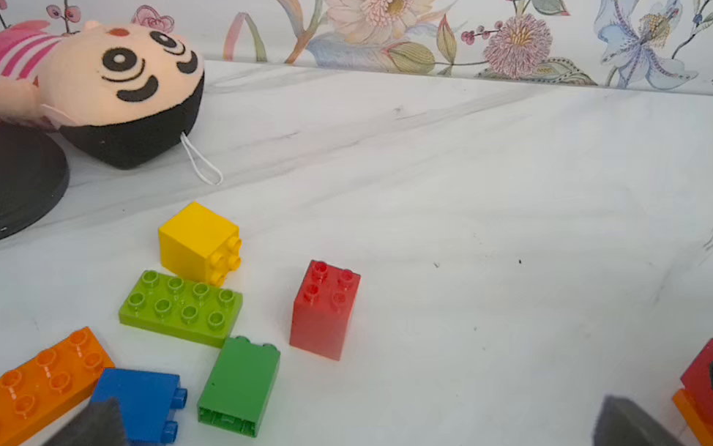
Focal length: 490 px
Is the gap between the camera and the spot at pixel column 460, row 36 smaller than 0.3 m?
No.
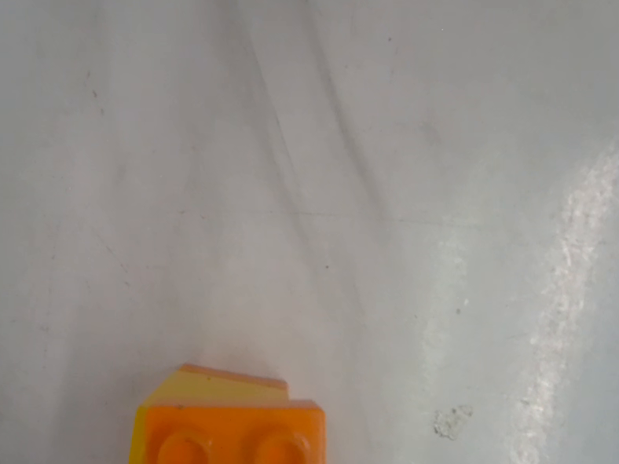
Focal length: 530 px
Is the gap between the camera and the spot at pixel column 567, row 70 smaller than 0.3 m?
Yes.
